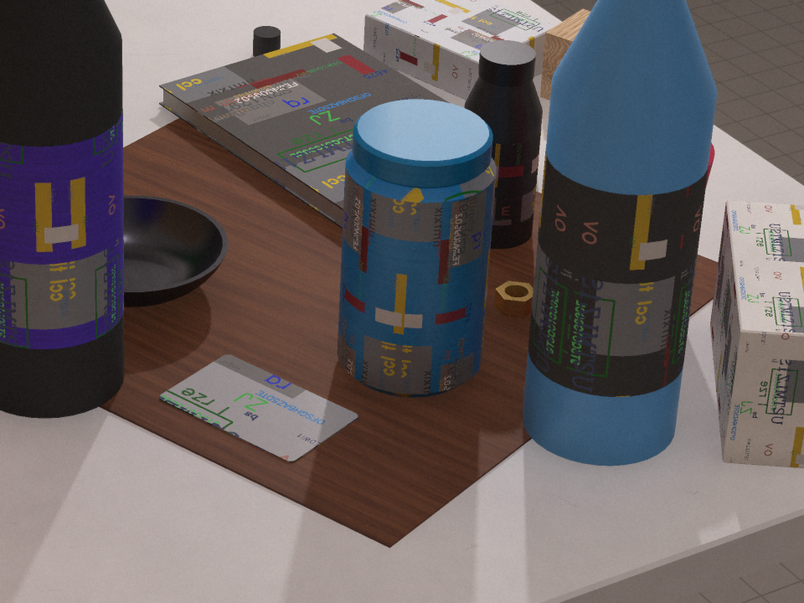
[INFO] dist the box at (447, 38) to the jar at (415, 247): 0.37m
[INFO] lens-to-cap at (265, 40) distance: 1.63m
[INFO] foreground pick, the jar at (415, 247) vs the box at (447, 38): the jar
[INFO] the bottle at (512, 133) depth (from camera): 1.41m
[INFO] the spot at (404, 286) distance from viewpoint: 1.28m
